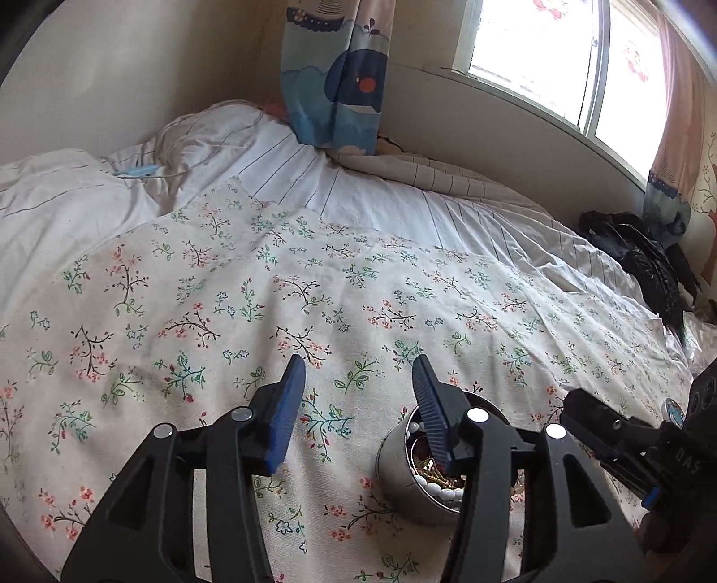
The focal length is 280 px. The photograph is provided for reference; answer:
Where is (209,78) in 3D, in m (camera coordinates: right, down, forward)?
(-0.480, -0.701, 0.607)

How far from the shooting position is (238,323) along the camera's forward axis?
0.836 ft

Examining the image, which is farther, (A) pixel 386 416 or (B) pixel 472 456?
(A) pixel 386 416

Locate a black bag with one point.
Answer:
(645,265)

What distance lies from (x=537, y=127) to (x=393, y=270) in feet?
3.114

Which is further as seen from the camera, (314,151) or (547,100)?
(547,100)

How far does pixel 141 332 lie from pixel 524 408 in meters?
0.382

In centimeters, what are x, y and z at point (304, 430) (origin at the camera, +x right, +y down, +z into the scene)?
(-3.7, 9.9, 17.7)

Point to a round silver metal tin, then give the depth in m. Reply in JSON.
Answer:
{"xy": [406, 482], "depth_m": 0.135}

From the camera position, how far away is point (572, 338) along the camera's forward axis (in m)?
0.319

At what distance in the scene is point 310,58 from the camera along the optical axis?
1.939 feet

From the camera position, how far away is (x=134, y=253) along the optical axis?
0.763 ft

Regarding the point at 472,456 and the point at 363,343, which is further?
the point at 363,343

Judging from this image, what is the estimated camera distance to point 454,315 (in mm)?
327

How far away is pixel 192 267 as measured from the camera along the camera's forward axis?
0.996ft

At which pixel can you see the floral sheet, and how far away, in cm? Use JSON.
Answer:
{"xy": [269, 305], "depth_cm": 28.6}

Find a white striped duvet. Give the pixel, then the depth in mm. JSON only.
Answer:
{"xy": [381, 193], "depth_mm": 658}

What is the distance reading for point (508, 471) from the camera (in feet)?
0.165

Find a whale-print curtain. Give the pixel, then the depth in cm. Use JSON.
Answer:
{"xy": [334, 76], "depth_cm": 62.8}

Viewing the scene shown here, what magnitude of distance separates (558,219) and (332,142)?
944mm

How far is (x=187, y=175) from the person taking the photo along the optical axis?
0.402m

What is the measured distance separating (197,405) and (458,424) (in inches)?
7.11
